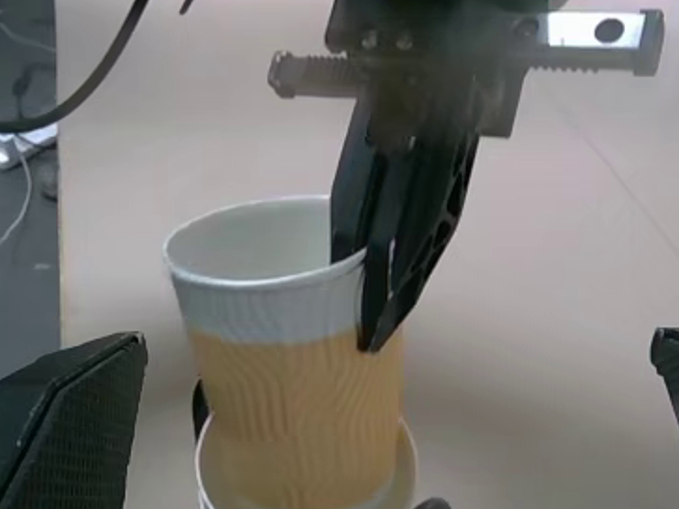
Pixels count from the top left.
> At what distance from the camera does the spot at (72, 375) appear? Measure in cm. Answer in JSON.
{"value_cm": 8.0}
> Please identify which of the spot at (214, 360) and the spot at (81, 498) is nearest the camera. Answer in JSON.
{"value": "spot at (81, 498)"}
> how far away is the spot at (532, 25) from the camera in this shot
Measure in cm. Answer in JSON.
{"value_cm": 18.1}
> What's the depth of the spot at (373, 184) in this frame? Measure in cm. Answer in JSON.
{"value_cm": 19.1}
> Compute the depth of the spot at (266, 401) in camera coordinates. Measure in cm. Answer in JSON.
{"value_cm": 20.1}
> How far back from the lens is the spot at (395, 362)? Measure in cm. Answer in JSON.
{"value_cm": 21.8}
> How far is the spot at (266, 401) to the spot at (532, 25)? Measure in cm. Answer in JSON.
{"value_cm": 11.8}
